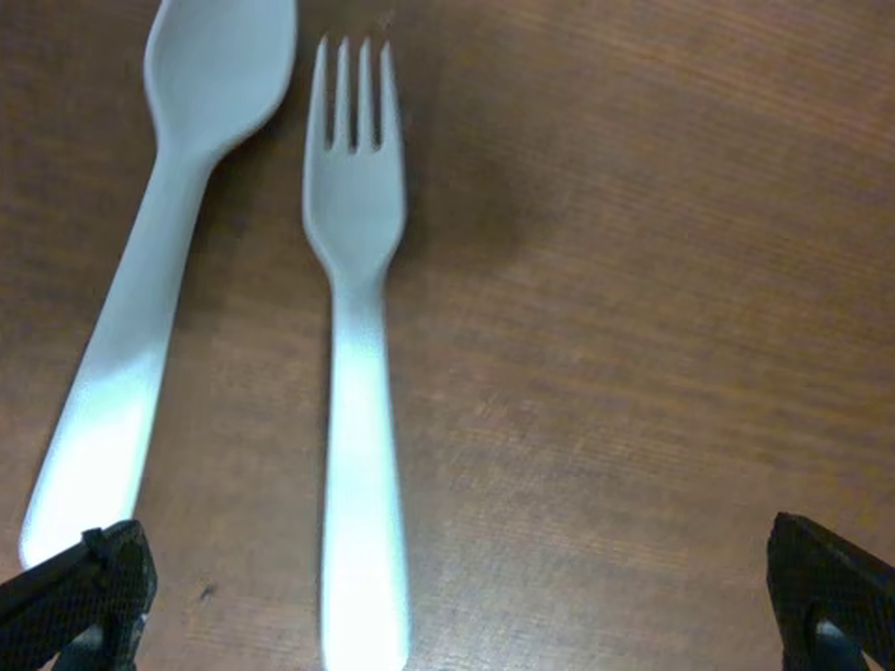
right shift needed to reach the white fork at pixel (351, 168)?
no
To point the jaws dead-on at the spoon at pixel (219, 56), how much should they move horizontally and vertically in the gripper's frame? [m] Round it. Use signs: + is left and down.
[0.06, -0.07]
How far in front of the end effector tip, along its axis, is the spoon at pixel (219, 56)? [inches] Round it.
4
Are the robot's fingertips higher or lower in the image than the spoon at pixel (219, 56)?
lower
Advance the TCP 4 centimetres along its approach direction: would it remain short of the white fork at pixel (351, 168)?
yes
